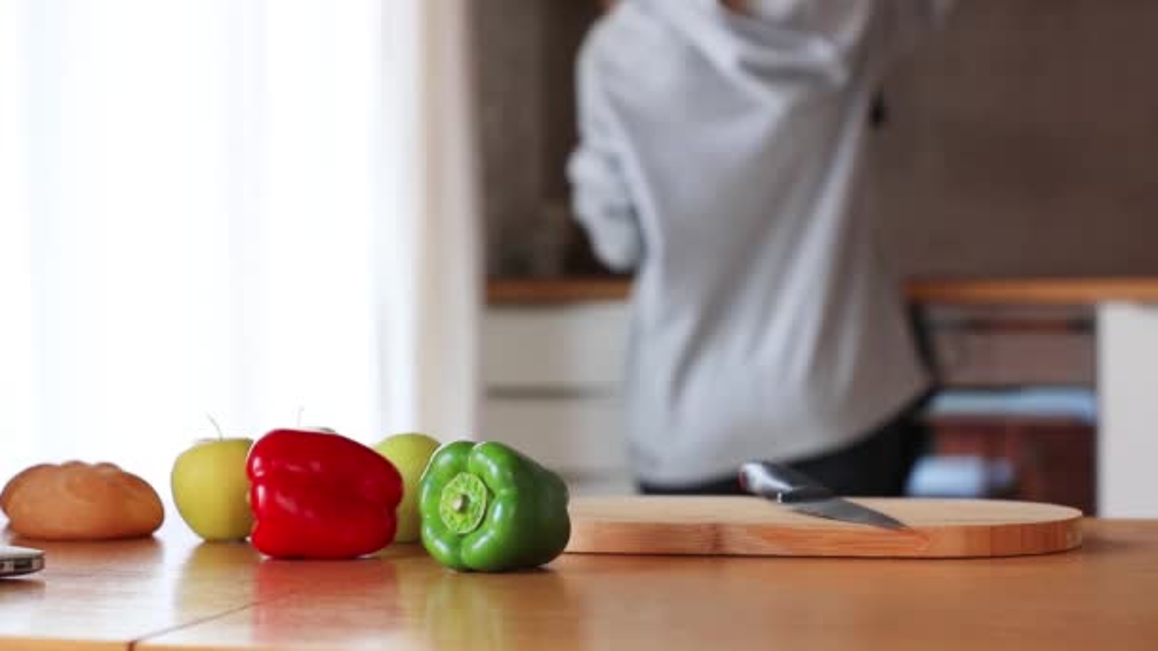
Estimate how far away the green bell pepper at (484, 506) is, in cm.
153.8
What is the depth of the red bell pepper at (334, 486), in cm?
161.1
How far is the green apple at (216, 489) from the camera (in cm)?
169.6
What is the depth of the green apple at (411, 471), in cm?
170.3
